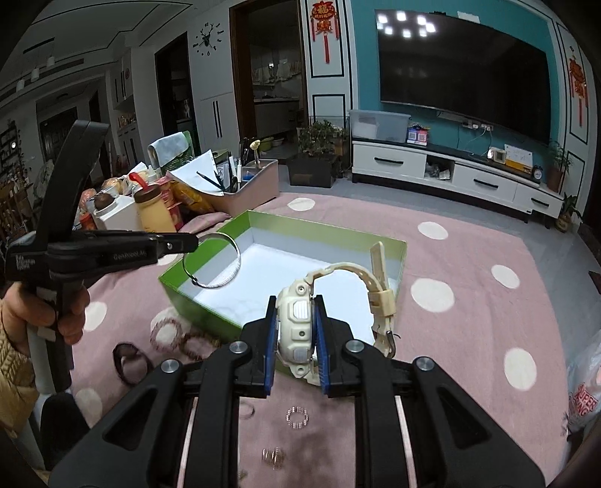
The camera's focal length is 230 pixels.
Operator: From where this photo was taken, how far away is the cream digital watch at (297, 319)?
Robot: That's 9.7 cm.
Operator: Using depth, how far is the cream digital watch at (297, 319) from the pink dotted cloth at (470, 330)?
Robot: ~29.0 cm
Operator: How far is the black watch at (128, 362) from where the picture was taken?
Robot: Approximately 22.5 cm.
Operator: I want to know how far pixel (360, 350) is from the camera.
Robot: Depth: 7.2 cm.
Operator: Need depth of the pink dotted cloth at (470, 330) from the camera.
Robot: The pink dotted cloth at (470, 330) sits about 23.7 cm away.
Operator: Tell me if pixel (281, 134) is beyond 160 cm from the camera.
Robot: Yes.
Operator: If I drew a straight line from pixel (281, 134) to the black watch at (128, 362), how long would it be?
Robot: I'd say 389.1 cm.
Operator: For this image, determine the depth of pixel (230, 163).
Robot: Roughly 54.1 cm from the viewpoint.
